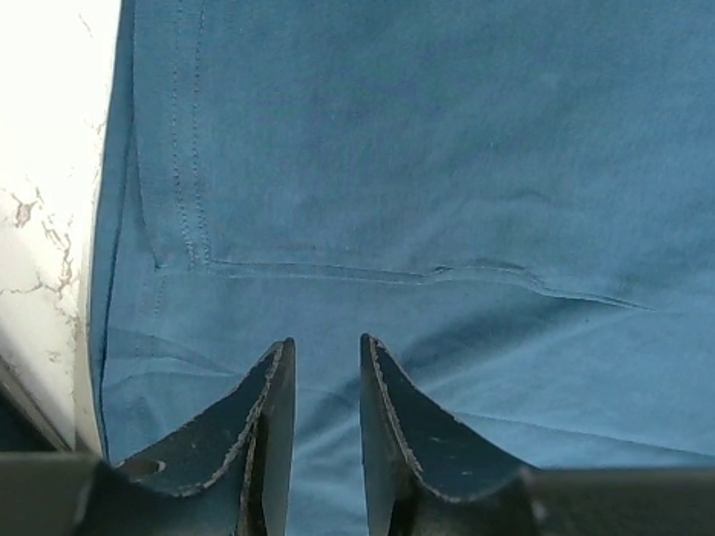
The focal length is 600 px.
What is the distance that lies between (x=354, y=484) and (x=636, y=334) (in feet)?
0.511

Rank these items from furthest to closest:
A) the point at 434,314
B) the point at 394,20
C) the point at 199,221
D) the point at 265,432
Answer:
the point at 434,314, the point at 199,221, the point at 394,20, the point at 265,432

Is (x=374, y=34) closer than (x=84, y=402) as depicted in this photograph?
Yes

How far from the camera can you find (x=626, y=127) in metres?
0.207

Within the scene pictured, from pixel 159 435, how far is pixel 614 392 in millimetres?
212

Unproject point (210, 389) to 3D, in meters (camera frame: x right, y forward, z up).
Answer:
(-0.065, 0.262, -0.054)

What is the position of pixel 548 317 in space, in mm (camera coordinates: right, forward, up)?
(78, 249, -20)

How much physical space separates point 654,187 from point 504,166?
0.058 meters

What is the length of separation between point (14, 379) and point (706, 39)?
0.959 feet

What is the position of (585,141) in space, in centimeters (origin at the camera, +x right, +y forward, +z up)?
(7.8, 20.9, 4.3)

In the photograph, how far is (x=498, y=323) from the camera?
251mm

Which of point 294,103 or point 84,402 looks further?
point 84,402

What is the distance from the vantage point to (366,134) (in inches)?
7.92

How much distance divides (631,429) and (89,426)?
262mm

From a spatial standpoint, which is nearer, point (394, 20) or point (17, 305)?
point (394, 20)

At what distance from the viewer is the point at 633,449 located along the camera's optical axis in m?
0.309

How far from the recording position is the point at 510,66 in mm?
192

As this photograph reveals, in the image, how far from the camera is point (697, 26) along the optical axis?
18.9 centimetres

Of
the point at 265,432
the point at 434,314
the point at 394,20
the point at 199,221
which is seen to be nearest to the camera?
the point at 265,432

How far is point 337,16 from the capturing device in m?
0.179

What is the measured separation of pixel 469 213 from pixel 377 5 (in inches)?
3.16

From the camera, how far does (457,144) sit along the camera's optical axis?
0.206 metres

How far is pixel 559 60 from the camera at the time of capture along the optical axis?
0.630ft
